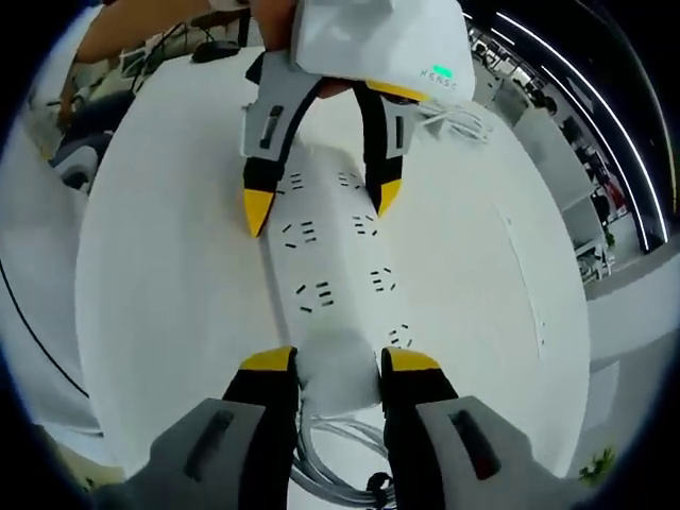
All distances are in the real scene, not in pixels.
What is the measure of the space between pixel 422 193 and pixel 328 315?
18.7cm

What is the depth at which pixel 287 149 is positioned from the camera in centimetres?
12.0

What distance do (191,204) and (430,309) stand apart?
236 millimetres

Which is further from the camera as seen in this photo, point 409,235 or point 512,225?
point 512,225

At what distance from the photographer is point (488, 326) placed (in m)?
0.210

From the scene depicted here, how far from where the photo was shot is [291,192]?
162mm

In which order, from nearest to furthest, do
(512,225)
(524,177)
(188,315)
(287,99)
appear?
(287,99) → (188,315) → (512,225) → (524,177)

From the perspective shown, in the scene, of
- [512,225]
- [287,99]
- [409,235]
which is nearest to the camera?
[287,99]

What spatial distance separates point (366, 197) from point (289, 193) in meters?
0.063

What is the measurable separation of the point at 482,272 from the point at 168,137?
40.7cm

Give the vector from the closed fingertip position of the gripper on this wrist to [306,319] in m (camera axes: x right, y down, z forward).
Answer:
(-0.032, -0.014, 0.009)

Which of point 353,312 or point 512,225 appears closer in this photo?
point 353,312

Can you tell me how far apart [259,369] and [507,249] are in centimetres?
35.3

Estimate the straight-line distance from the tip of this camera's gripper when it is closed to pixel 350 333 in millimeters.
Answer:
9

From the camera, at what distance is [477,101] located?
160.8 cm

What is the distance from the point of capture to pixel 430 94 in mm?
59

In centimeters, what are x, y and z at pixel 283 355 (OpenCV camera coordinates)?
(-2.6, 4.6, 9.4)

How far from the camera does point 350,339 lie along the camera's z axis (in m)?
0.122

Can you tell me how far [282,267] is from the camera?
14.4 centimetres

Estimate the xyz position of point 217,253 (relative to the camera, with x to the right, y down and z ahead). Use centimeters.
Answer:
(-9.4, -0.1, 15.6)

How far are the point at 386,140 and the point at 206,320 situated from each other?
181 mm

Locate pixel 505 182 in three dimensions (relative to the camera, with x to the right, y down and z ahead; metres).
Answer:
(0.348, -0.151, 0.359)

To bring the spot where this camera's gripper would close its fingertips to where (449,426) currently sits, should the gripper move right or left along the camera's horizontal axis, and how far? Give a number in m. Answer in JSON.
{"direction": "right", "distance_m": 0.021}

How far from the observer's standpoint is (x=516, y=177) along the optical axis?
0.406 metres

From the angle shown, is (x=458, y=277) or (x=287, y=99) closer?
(x=287, y=99)

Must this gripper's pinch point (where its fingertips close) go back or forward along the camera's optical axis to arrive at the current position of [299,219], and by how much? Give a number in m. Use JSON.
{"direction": "forward", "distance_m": 0.024}

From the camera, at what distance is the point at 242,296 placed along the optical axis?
15.2 centimetres
